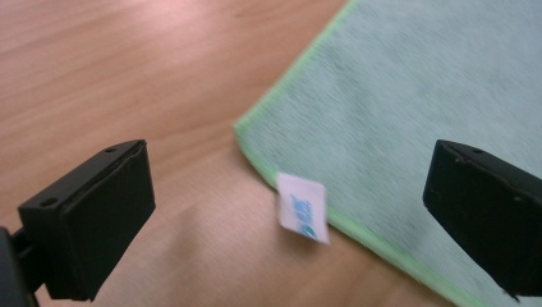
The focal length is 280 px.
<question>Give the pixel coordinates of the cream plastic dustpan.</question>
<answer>not visible</answer>
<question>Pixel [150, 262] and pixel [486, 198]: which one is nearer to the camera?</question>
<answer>pixel [486, 198]</answer>
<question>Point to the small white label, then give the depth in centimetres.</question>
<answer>[303, 207], 11.9cm</answer>
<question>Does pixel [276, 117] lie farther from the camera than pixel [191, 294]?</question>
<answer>yes</answer>
